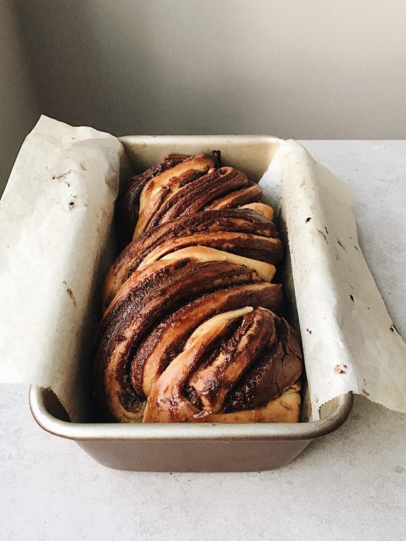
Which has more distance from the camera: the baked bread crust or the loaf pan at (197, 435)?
baked bread crust
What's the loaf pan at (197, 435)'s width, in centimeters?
15.2
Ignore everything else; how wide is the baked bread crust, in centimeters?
9.3
